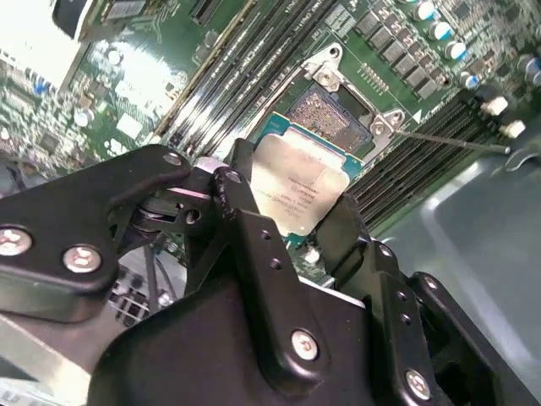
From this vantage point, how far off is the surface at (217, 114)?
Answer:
approximately 20.8 centimetres
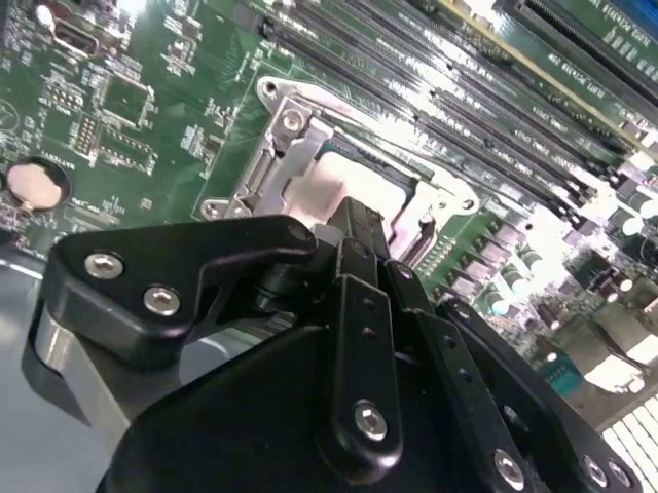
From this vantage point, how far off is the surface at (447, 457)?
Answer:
approximately 7.1 centimetres
